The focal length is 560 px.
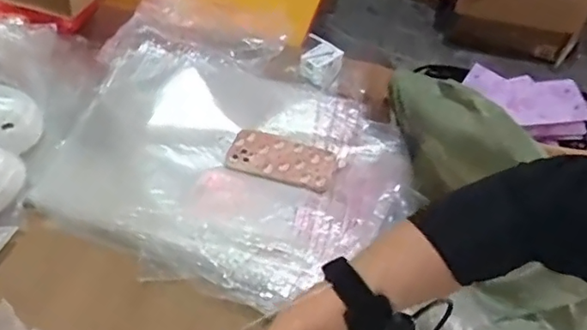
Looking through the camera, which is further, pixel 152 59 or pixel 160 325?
pixel 152 59

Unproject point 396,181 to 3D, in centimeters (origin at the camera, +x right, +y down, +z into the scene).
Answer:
(15.5, 2.5, 84.8)

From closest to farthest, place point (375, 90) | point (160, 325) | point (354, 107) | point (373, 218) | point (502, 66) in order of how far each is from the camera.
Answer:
point (160, 325) < point (373, 218) < point (354, 107) < point (375, 90) < point (502, 66)

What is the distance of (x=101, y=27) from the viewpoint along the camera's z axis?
1062mm

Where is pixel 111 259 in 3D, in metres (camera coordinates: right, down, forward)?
(-0.246, 0.128, 0.751)

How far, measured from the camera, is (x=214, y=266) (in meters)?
0.73

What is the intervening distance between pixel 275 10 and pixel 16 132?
2.433 ft

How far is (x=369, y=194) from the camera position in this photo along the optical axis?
80.9cm

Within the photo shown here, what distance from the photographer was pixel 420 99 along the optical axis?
915mm

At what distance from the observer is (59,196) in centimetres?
77.7

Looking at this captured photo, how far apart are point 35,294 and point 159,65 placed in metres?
0.40

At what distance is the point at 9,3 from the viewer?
36.16 inches

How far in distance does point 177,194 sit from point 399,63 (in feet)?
4.39

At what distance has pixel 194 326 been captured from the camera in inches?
28.54

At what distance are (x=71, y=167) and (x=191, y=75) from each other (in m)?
0.24

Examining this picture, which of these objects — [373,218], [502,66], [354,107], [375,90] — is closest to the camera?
[373,218]

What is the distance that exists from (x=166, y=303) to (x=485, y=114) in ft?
1.76

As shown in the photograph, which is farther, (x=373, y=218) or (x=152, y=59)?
(x=152, y=59)

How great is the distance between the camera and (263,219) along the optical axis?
0.74 meters

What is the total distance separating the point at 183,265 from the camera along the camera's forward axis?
0.74 m

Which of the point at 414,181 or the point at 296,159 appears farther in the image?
the point at 414,181

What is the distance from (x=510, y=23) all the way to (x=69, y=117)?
1.54 m

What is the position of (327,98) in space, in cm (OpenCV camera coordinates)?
(5.3, -10.5, 87.3)
